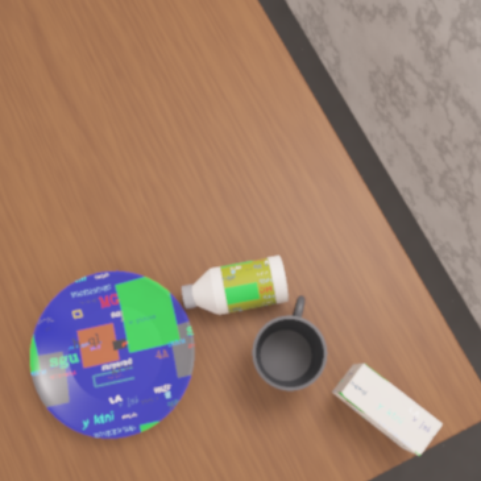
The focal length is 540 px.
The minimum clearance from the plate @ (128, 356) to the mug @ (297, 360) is 0.078m.
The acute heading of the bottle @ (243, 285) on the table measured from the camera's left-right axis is 11°.
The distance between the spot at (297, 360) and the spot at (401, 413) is 0.147m.
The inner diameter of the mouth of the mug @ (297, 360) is 0.080m.
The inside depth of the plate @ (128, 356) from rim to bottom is 0.019m.
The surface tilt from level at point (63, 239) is 0°.
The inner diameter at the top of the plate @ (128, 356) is 0.210m.
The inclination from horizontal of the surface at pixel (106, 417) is 23°.
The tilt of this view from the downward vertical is 14°.
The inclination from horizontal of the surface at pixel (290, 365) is 0°.
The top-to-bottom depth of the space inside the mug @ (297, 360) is 0.078m.
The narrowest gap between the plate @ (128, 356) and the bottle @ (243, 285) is 0.006m.
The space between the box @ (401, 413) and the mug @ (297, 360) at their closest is 0.033m.
